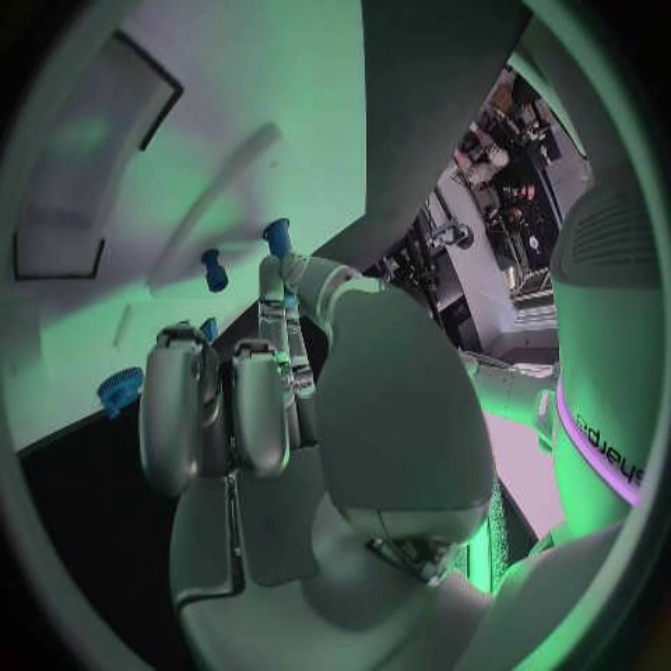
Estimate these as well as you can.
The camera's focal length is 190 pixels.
blue peg pixel:
(278,238)
distance the spot at (274,144) to the spot at (264,206):
0.037m
